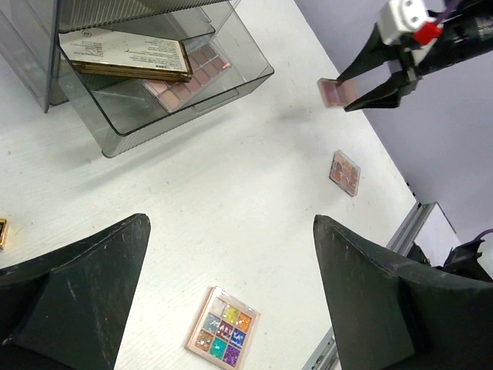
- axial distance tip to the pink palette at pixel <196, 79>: 253 millimetres
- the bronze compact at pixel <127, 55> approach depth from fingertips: 212 millimetres
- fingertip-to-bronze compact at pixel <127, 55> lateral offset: left: 110 millimetres
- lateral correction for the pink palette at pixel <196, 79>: left
